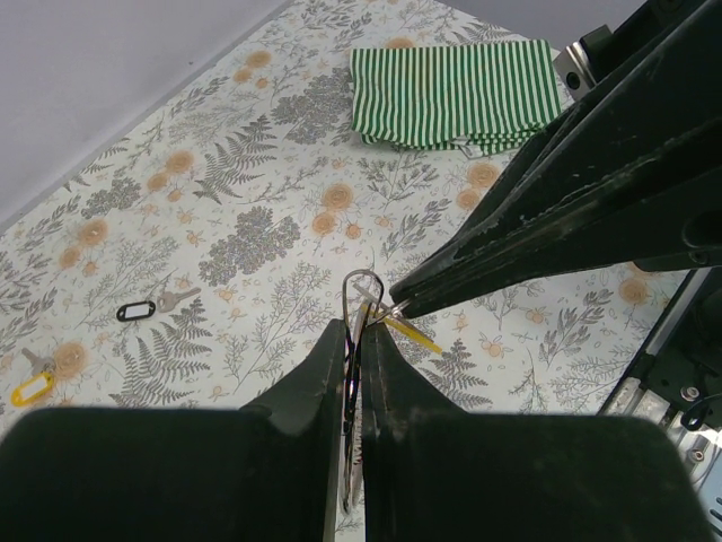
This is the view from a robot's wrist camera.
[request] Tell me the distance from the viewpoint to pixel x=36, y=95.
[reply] Roughly 56.2 cm.
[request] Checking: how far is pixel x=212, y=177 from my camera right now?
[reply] Roughly 58.9 cm.
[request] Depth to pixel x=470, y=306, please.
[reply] Roughly 47.0 cm.
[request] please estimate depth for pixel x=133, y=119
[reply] Roughly 66.0 cm.
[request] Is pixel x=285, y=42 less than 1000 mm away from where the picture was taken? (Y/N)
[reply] Y.
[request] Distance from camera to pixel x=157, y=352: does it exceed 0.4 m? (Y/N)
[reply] Y.
